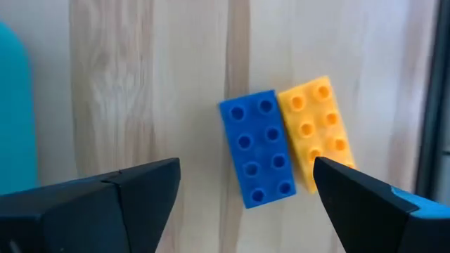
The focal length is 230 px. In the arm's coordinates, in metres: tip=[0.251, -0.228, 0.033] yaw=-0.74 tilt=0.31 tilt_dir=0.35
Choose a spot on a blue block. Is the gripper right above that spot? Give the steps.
Blue block: pixel (256, 147)
Where the gripper would land: (242, 162)
Offset right in the image ≈ 0.009 m
Offset up in the image ≈ 0.008 m
Image right, in the arm's axes = (cos(yaw), sin(yaw)) = (cos(-0.74), sin(-0.74)) = (0.738, -0.674)
Image up, in the arm's axes = (-sin(yaw), cos(yaw)) = (0.674, 0.738)
Move = offset right · image right + offset up · image up = 0.009 · (0.738, -0.674) + 0.008 · (0.674, 0.738) = (0.012, 0.000) m
New position = tip + move = (0.251, -0.228) + (0.012, 0.000) = (0.263, -0.228) m
Length of the move = √(0.012² + 0.000²) = 0.012 m
Lined up (within 0.02 m)? 0.012 < 0.02, so yes
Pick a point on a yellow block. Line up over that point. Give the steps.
Yellow block: pixel (318, 130)
Where the gripper would land: (242, 162)
Offset right in the image ≈ 0.043 m
Offset up in the image ≈ 0.016 m
Image right, in the arm's axes = (cos(yaw), sin(yaw)) = (cos(-0.74), sin(-0.74)) = (0.738, -0.674)
Image up, in the arm's axes = (-sin(yaw), cos(yaw)) = (0.674, 0.738)
Move = offset right · image right + offset up · image up = 0.043 · (0.738, -0.674) + 0.016 · (0.674, 0.738) = (0.043, -0.017) m
New position = tip + move = (0.251, -0.228) + (0.043, -0.017) = (0.294, -0.245) m
Length of the move = √(0.043² + (-0.017)²) = 0.046 m
Lined up already (within 0.02 m)? 0.046 ≥ 0.02, so no
